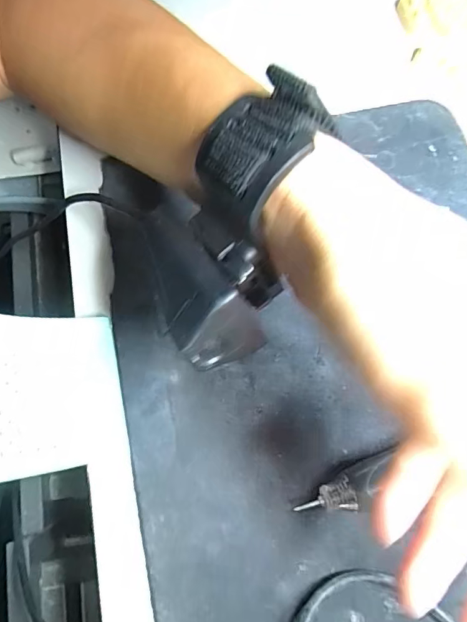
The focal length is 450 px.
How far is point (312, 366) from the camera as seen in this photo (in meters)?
0.257

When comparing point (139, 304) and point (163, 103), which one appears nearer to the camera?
point (163, 103)

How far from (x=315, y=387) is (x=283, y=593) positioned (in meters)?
0.098

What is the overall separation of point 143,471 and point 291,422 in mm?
81

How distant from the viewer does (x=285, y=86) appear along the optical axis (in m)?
0.131

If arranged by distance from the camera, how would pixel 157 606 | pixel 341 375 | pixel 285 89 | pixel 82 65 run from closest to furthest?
1. pixel 285 89
2. pixel 82 65
3. pixel 157 606
4. pixel 341 375

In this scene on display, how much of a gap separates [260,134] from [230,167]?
1.3 cm

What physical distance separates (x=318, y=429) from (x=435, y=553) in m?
0.093

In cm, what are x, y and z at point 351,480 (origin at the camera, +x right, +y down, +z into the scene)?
(5.4, 8.0, 22.7)

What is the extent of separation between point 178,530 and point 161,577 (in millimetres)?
21

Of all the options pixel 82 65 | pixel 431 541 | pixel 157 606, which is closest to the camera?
pixel 431 541

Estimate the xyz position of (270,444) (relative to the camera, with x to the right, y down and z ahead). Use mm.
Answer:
(17, 69, 245)

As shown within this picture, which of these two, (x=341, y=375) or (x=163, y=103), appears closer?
(x=163, y=103)

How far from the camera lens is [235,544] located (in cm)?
23.0

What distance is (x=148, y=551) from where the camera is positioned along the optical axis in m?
0.224

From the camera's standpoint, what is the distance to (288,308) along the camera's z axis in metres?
0.265

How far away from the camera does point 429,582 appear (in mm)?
159

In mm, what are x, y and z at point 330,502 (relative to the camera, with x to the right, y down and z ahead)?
(44, 90, 226)

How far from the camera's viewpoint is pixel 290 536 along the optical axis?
0.764 ft

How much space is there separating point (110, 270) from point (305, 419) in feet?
0.459

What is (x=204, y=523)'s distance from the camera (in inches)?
9.09

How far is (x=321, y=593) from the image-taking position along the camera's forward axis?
0.719ft

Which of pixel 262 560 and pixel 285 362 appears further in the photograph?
pixel 285 362
